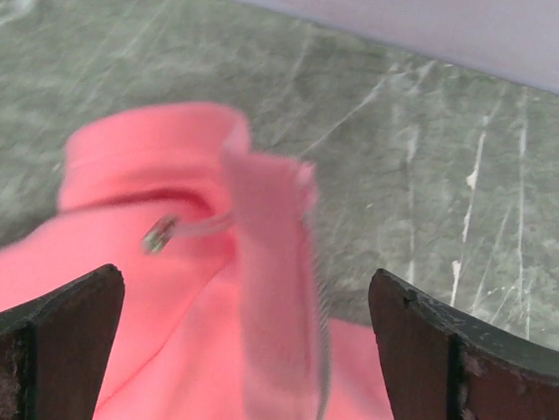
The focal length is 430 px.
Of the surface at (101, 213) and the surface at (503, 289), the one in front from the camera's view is the surface at (101, 213).
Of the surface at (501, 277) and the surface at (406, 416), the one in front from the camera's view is the surface at (406, 416).
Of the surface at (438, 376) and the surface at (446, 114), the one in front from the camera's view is the surface at (438, 376).
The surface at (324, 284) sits 13.1 inches from the camera.
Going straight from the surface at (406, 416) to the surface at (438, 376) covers 1.1 inches.
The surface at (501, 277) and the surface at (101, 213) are 12.4 inches apart.
